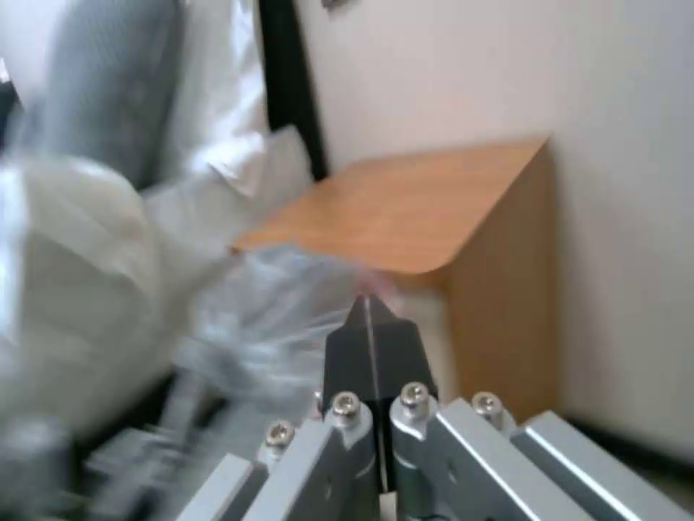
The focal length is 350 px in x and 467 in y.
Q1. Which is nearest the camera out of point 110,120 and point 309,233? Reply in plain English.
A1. Point 309,233, I think.

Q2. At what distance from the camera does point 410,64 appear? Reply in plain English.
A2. About 61.9 cm from the camera.

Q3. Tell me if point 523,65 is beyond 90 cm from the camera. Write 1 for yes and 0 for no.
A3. 0

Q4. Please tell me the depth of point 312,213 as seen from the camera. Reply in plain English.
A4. The depth is 55.6 cm.

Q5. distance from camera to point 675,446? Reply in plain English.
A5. Around 55.6 cm.

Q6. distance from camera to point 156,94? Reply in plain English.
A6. About 64.7 cm from the camera.

